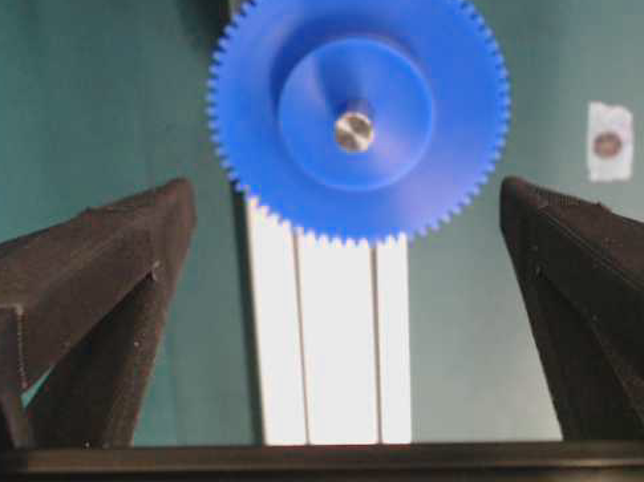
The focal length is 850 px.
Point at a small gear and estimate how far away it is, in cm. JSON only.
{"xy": [360, 90], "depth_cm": 27.0}
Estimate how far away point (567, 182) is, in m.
0.34
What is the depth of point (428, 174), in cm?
28.7
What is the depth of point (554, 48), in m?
0.33
